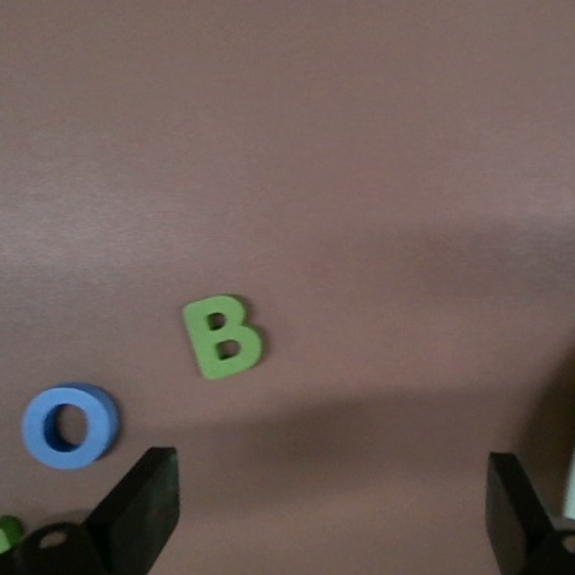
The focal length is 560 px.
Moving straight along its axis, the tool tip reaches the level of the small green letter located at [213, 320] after 6 centimetres.
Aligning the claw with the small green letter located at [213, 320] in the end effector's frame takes 5 centimetres to the left and 4 centimetres up.
